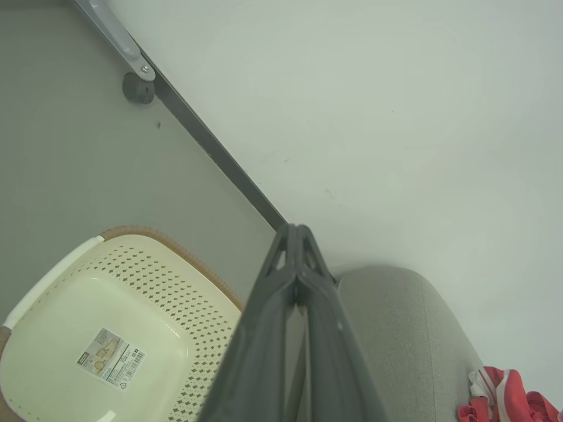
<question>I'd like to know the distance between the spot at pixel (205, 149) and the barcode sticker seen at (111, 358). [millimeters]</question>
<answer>481 millimeters</answer>
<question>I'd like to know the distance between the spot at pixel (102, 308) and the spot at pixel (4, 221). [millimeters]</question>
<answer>175 millimeters</answer>
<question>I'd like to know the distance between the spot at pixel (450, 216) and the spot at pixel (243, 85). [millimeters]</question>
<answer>549 millimeters</answer>
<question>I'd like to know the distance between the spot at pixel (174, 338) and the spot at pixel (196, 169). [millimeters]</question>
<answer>367 millimeters</answer>
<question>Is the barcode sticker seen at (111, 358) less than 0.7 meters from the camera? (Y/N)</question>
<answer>Y</answer>
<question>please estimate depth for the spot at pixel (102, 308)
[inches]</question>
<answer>17.0 inches</answer>
